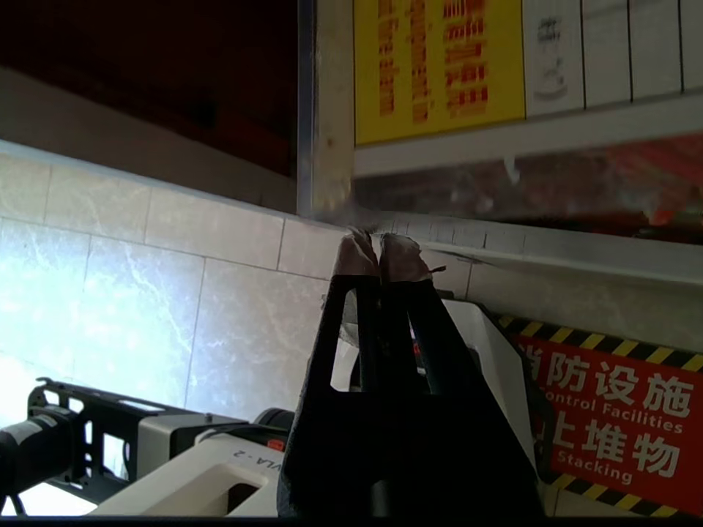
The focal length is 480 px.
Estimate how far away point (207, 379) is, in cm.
173.9
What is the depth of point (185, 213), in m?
1.810
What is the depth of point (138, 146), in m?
0.167
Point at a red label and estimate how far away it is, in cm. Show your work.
Pixel: (638, 408)
Endpoints: (597, 483), (624, 357)
Span in pixels = sqrt((624 - 597)^2 + (483 - 357)^2) = 129 px
Real span ≈ 31.0 cm
Depth = focal length * real span / span in pixels = 480 * 31.0 / 129 = 115.3 cm
